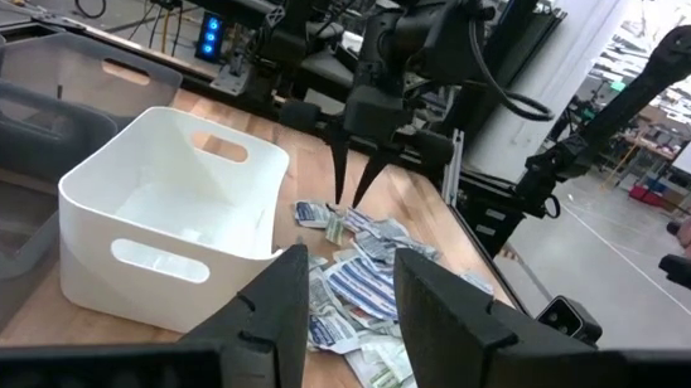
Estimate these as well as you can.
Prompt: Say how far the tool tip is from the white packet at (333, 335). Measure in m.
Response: Approximately 0.236m.

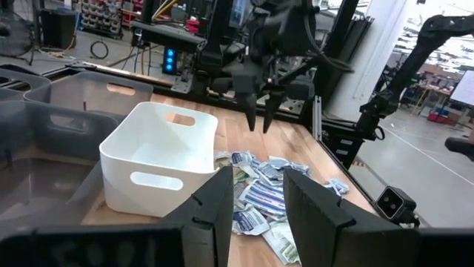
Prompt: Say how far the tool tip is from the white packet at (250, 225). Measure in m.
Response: Approximately 0.241m.

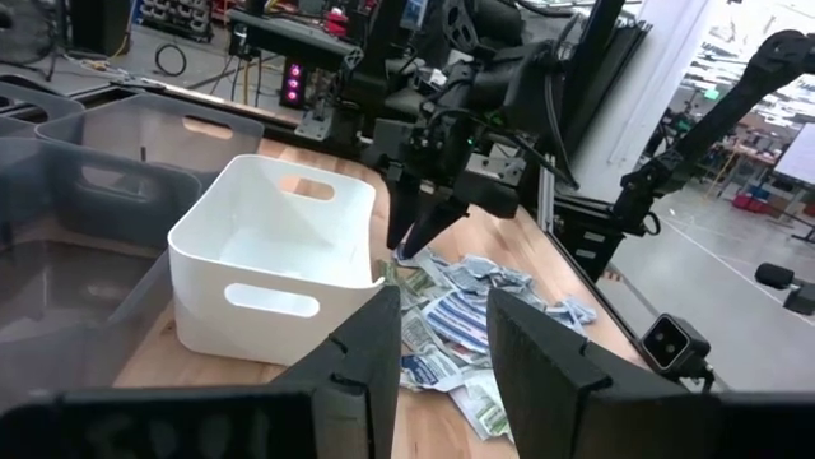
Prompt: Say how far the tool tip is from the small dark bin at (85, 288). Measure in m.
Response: Approximately 0.344m.

